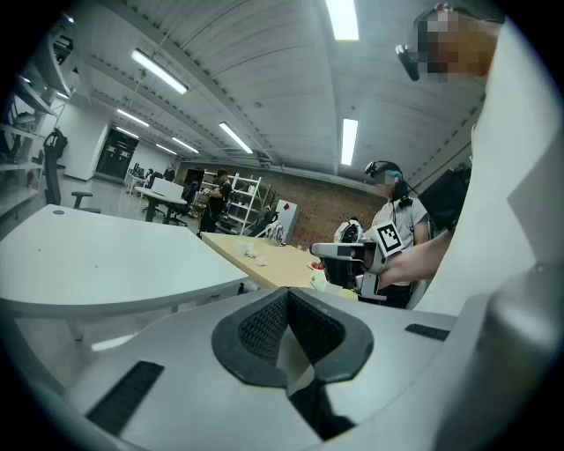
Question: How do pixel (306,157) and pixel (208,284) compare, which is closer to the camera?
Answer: Pixel (208,284)

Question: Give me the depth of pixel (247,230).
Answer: 3.99 metres

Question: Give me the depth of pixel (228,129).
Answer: 2.44 metres

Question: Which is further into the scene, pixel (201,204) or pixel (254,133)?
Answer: Pixel (201,204)

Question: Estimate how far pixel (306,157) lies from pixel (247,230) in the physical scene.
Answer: 2.75 metres

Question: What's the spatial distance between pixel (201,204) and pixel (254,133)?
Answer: 3.14 metres

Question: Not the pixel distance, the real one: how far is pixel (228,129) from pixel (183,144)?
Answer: 3.03 metres

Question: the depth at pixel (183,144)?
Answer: 3.83 metres

